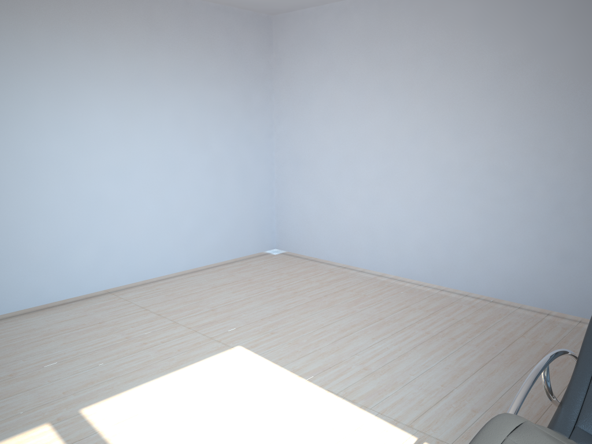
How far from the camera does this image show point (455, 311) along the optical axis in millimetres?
4543

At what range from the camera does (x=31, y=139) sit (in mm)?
4385

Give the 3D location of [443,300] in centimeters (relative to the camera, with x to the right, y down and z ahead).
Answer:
(138, 74, 482)

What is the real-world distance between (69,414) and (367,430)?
5.54ft

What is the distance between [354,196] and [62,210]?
2.98 metres

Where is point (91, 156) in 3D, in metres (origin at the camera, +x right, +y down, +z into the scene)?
(-1.91, -0.61, 4.79)

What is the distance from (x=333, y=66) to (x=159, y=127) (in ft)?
6.58

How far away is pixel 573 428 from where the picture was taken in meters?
2.16

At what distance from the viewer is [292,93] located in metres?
6.16

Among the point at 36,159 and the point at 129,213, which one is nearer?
the point at 36,159

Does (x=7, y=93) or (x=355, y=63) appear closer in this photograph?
(x=7, y=93)

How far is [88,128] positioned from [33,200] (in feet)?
2.68

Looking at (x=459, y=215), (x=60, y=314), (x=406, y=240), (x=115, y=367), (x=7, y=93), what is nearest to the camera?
(x=115, y=367)

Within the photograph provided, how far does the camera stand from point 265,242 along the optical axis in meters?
6.57

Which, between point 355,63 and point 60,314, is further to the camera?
point 355,63

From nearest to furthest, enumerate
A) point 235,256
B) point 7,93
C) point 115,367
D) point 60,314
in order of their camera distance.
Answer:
point 115,367 < point 7,93 < point 60,314 < point 235,256

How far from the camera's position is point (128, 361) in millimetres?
3586

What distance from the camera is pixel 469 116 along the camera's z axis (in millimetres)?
4699

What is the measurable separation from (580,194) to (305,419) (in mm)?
2912

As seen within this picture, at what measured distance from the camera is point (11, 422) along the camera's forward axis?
2.85m

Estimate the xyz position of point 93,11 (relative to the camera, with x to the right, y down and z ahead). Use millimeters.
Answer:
(-1827, -1906, 4637)

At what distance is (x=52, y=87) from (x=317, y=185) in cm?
296

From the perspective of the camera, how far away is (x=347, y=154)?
5.71m
